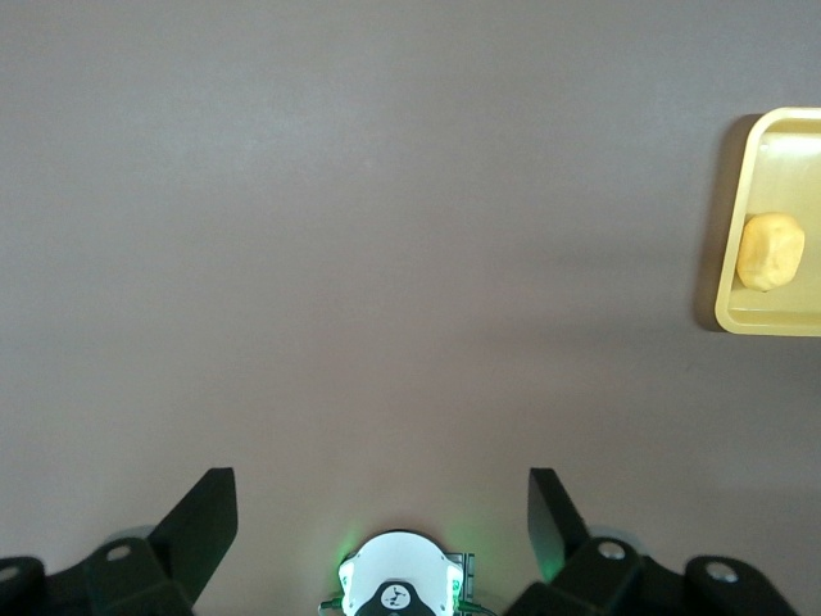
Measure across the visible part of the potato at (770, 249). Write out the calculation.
Physical span ≈ 9.3 cm
Edges: (761, 292), (779, 213)
Apparent span = √((779 - 761)² + (292 - 213)²) = 81 px
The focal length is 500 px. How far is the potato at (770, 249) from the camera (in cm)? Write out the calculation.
Depth = focal length · physical span / apparent span = 500 · 9.3 / 81 = 57.4 cm
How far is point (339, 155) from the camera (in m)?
0.600
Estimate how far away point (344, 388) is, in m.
0.678
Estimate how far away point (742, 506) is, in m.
0.693
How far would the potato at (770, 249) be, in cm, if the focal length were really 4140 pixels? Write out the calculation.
Depth = focal length · physical span / apparent span = 4140 · 9.3 / 81 = 475.3 cm
